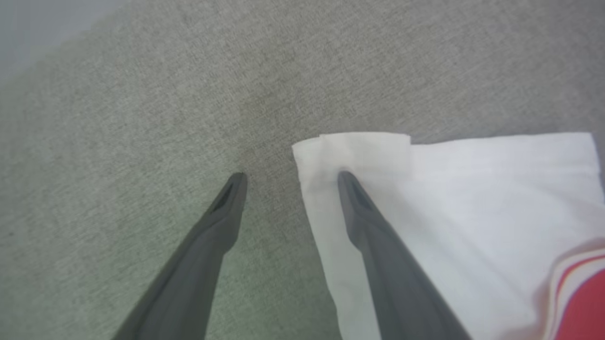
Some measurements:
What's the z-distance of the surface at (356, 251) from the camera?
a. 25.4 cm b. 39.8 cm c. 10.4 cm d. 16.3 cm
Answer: c
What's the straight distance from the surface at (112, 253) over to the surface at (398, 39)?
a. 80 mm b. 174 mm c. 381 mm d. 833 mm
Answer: b
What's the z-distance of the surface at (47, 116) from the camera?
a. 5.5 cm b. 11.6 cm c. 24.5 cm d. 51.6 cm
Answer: b
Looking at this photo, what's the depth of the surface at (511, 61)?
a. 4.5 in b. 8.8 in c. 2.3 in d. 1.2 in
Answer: a
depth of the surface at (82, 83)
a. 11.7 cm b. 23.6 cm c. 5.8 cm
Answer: a
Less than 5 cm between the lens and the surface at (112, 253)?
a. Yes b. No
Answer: b
